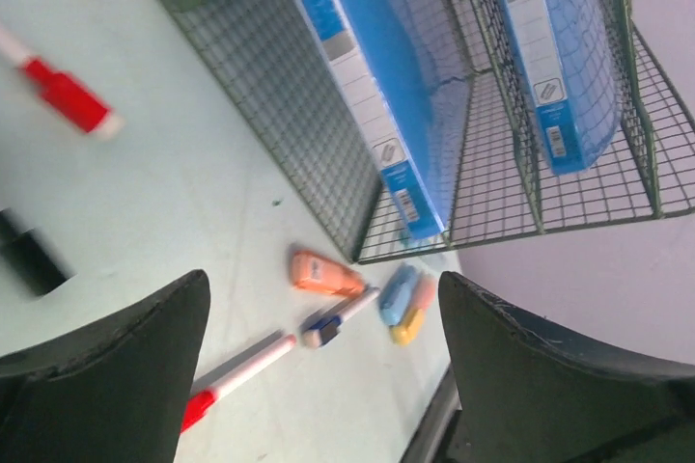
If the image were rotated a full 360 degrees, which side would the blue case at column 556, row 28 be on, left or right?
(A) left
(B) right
B
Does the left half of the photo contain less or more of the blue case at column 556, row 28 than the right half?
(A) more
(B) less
B
